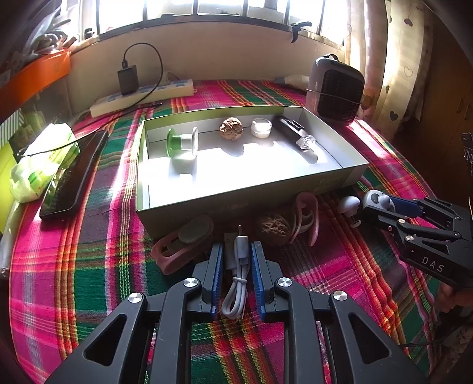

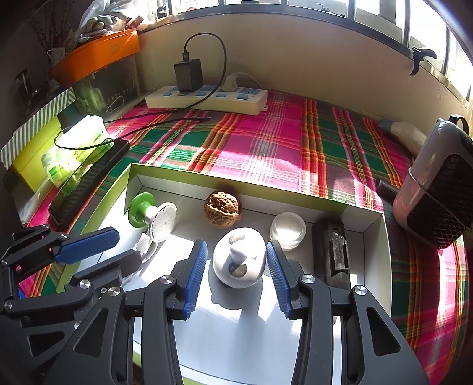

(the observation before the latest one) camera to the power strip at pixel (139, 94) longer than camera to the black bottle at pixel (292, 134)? Yep
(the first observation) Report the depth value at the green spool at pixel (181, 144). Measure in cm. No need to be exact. Approx. 18 cm
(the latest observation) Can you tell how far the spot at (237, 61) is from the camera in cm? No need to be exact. Approx. 32 cm
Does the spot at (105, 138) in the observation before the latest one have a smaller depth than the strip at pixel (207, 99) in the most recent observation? Yep
